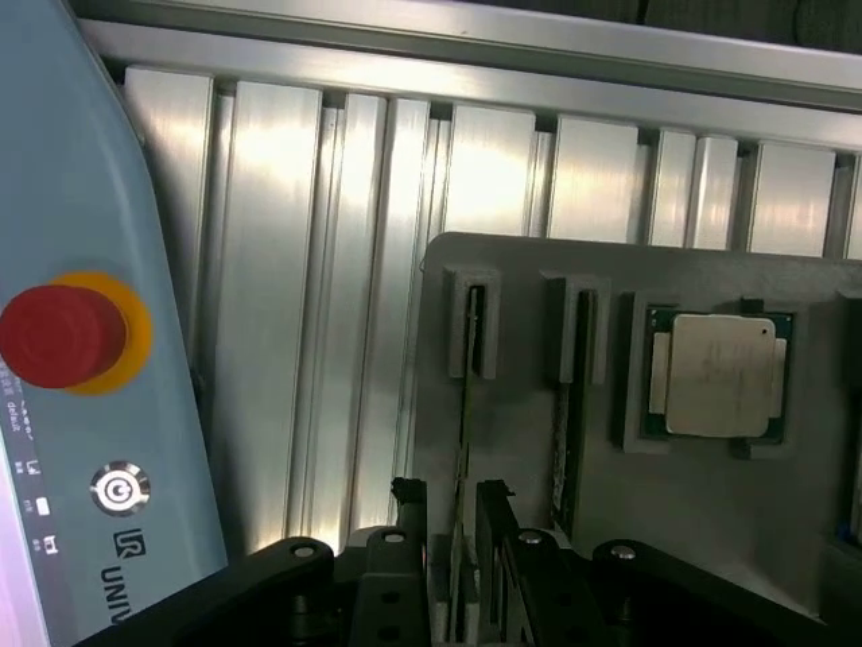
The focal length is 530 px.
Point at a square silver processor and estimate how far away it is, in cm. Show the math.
Location: (725, 356)
Edge pixels: (719, 436), (730, 316)
Size in pixels = √((730 - 719)² + (436 - 316)²) = 121 px
Actual size ≈ 4.3 cm
Depth = focal length · actual size / size in pixels = 530 · 4.3 / 121 = 18.8 cm
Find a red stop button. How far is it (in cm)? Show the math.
Location: (61, 330)
Edge pixels: (63, 286), (63, 387)
Size in pixels = 387 - 286 = 101 px
Actual size ≈ 2.8 cm
Depth = focal length · actual size / size in pixels = 530 · 2.8 / 101 = 14.7 cm
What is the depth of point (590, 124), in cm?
20.0
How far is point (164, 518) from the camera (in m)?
0.17
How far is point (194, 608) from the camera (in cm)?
8.0
